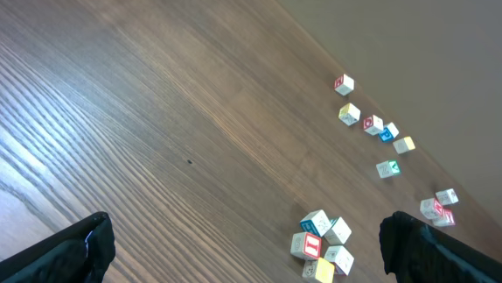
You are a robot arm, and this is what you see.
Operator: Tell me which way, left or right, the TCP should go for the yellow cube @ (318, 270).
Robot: right
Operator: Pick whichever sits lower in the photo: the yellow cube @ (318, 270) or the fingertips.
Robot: the yellow cube @ (318, 270)
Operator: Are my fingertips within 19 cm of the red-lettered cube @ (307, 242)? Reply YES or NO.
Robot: NO
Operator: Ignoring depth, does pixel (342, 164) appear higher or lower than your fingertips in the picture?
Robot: higher
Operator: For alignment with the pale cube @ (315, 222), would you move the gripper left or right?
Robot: right
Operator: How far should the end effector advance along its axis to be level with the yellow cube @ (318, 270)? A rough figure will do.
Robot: 19 cm
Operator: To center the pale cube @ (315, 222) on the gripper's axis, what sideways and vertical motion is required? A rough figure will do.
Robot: right: 9 cm, then down: 24 cm
